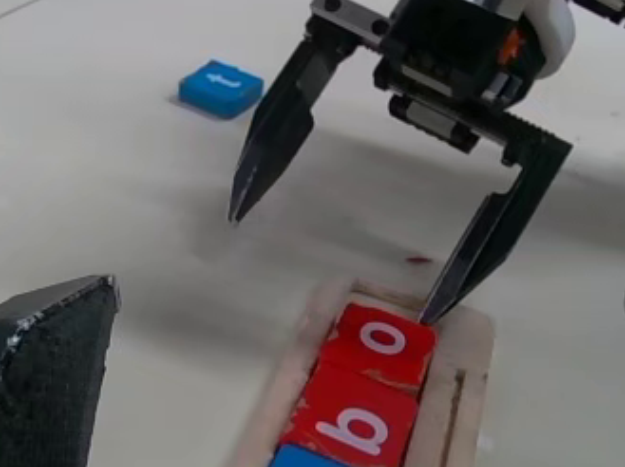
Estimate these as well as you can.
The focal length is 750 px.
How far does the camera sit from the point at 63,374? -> ~8.2 cm
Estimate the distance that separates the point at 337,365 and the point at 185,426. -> ~5.1 cm
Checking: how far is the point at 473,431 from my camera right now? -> ~22.6 cm
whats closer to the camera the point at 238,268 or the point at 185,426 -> the point at 185,426
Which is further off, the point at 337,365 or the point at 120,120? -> the point at 120,120
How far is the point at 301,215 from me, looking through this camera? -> ~30.4 cm
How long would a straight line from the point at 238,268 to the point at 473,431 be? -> ~10.0 cm
